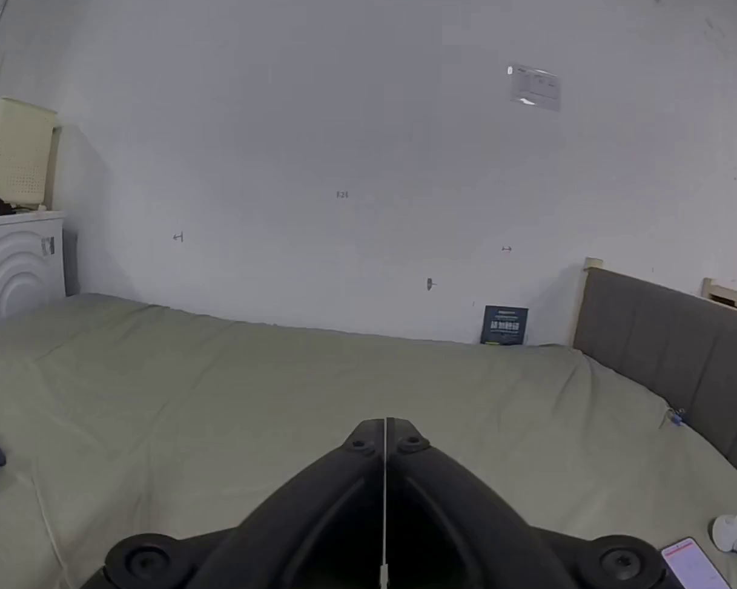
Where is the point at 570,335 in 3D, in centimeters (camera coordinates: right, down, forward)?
(81.5, 17.3, 123.0)

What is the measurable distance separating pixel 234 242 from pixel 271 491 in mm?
990

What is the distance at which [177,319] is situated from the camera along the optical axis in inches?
42.30

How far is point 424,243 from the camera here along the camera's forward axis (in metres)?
1.20

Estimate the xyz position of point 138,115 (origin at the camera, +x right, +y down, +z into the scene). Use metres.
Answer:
(-1.000, -0.749, 1.130)

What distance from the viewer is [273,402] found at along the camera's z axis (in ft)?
2.22

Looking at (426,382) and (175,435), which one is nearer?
(175,435)

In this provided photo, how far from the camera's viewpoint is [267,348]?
959 millimetres

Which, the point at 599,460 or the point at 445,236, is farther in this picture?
the point at 445,236

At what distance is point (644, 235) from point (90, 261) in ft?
8.15

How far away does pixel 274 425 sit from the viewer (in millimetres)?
600

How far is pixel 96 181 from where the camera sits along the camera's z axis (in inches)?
47.03

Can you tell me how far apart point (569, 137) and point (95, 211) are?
2.04m

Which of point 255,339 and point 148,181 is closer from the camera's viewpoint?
point 255,339

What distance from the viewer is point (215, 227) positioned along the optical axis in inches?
47.89

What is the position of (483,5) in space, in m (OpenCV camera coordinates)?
(0.440, -1.128, 0.976)

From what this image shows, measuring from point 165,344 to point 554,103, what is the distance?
61.60 inches

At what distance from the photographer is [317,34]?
1044 millimetres

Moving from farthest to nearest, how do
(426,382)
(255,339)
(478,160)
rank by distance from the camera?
1. (478,160)
2. (255,339)
3. (426,382)

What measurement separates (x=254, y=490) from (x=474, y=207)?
3.559ft

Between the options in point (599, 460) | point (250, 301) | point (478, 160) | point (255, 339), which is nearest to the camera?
point (599, 460)

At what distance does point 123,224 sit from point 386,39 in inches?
51.79

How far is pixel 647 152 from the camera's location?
105.7cm
